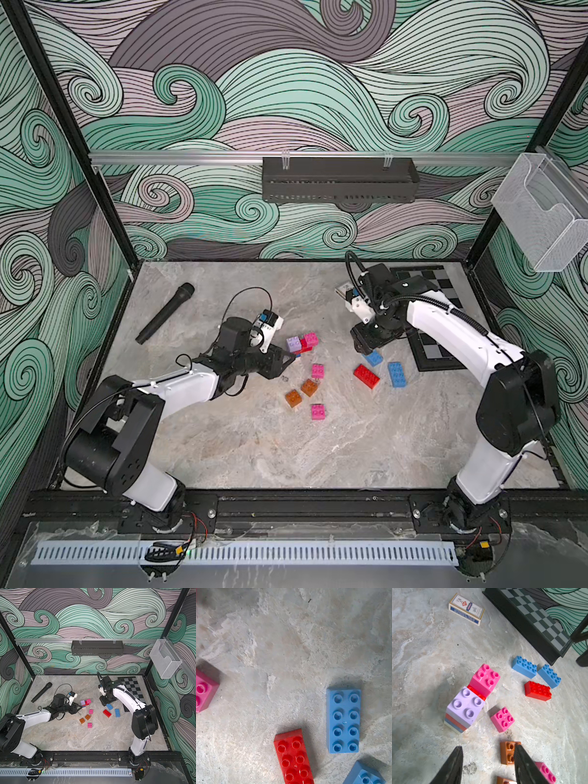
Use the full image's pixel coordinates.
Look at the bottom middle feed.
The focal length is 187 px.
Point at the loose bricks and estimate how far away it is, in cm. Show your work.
Position in the image: (294, 762)
Edge pixels: (280, 766), (308, 759)
Span in the image = sqrt((308 - 280)**2 + (766 - 759)**2) = 29 px
Real span ~ 3.1 cm
Distance from the camera = focal length * real span / span in the image = 187 * 3.1 / 29 = 20.0 cm
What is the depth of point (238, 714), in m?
0.210
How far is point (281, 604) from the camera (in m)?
0.183
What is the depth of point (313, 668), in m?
0.197
